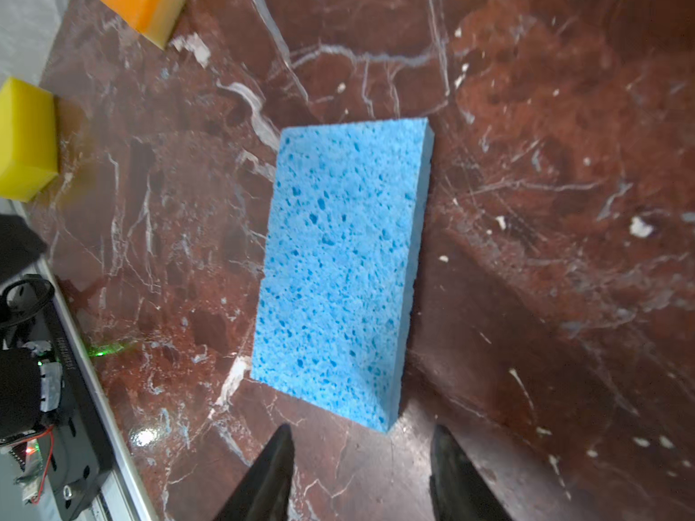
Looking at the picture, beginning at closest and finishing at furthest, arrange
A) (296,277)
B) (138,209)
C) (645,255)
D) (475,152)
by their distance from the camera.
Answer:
1. (645,255)
2. (475,152)
3. (296,277)
4. (138,209)

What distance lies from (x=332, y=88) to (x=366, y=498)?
19.0 centimetres

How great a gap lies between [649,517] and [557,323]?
0.060m

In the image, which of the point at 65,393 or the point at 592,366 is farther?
the point at 65,393

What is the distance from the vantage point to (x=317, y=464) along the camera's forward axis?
0.150 m

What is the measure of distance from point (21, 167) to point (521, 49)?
0.397m

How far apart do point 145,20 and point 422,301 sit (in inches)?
10.23

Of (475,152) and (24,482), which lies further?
(24,482)

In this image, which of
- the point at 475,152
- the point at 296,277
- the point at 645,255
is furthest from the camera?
the point at 296,277

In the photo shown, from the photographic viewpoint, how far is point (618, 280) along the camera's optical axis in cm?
10.0

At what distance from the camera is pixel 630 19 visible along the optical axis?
0.104 meters

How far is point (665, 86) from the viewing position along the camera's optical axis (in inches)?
3.87

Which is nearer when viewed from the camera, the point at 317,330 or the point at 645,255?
the point at 645,255

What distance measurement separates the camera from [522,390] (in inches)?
4.36

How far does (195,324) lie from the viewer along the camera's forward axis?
0.647 feet

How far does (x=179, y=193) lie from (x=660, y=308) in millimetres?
255

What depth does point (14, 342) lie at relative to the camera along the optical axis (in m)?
0.290

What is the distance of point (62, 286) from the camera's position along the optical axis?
0.285 metres

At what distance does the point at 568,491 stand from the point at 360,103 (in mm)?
174

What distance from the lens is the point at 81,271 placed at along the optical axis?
10.61 inches

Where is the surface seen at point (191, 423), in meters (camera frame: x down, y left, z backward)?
(0.096, 0.097, -0.192)

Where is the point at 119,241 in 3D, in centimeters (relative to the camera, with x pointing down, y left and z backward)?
(-1.4, 17.9, -24.5)

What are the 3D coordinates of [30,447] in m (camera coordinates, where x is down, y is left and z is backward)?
(0.155, 0.280, -0.274)
